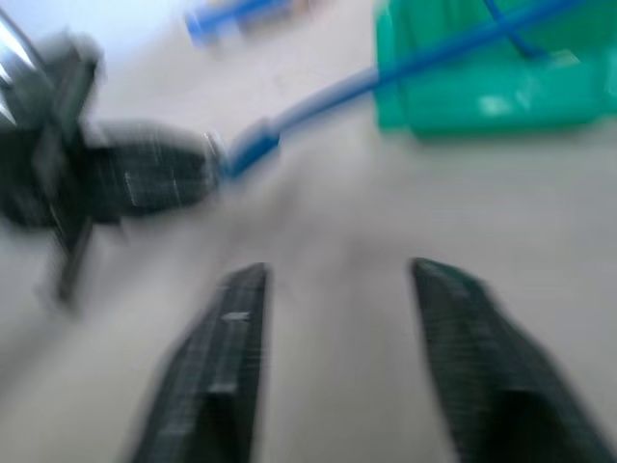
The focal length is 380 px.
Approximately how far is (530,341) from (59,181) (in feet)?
0.538

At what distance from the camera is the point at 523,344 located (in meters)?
0.066

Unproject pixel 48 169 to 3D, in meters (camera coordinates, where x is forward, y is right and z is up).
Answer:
(0.145, -0.098, 0.024)

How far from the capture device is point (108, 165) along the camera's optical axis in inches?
6.17

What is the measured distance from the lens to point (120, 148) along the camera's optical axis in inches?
6.26

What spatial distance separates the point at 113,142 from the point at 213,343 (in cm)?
12.8

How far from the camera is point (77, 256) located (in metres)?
0.159

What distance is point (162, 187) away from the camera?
15.4 centimetres

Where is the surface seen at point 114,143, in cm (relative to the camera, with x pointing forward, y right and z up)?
(16.0, -8.0, 3.8)

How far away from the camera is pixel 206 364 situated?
6.3 centimetres

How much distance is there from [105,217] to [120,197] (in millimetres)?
11

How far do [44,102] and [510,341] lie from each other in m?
0.180

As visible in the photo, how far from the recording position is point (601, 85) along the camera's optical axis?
16.6cm

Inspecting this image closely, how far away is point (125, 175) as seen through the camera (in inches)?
6.11

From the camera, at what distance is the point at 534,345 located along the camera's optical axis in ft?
0.219

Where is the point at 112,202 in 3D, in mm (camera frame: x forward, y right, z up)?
(156, -79, 12)
